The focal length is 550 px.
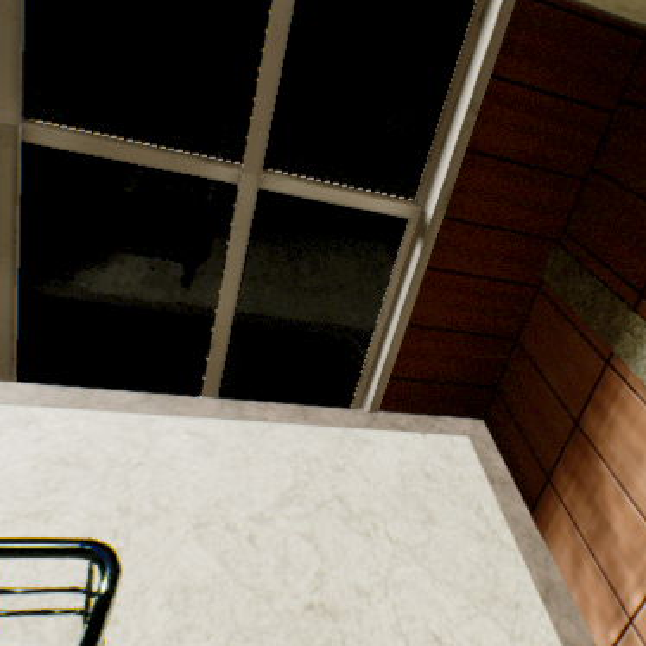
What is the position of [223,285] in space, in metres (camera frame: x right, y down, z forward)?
(-0.68, -0.29, 4.06)

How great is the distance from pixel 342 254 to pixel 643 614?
2831 millimetres

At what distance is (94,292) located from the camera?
160 inches

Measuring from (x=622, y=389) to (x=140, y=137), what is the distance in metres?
3.35

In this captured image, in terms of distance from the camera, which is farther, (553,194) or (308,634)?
(553,194)

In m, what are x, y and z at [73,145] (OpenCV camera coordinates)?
(-1.49, -1.10, 3.51)

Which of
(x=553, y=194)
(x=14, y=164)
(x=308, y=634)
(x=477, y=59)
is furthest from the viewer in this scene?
(x=553, y=194)

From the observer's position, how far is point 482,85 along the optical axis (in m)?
3.30

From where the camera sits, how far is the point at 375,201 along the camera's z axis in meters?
3.86

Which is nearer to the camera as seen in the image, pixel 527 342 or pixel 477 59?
pixel 477 59

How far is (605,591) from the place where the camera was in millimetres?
3225

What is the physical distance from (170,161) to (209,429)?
186cm

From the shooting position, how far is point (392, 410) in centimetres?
470

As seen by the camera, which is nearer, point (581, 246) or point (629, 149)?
point (629, 149)

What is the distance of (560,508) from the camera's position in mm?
3698

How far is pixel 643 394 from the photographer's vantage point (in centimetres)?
303

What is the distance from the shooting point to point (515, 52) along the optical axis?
127 inches

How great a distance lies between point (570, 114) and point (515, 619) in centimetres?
320

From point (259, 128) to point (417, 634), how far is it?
10.1 feet

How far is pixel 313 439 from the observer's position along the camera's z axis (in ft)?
14.0

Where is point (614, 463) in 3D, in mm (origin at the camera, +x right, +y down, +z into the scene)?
(1762, 842, 3228)

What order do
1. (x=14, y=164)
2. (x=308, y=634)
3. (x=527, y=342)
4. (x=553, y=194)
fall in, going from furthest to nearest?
1. (x=527, y=342)
2. (x=553, y=194)
3. (x=14, y=164)
4. (x=308, y=634)

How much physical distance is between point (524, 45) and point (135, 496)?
3.64 meters
